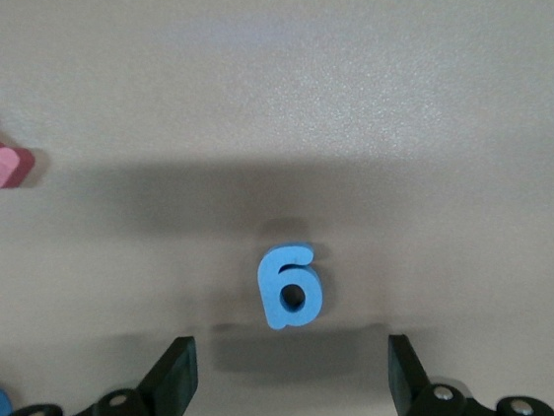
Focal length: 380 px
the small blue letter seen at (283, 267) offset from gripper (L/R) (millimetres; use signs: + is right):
-3
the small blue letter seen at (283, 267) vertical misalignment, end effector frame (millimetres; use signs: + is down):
-37
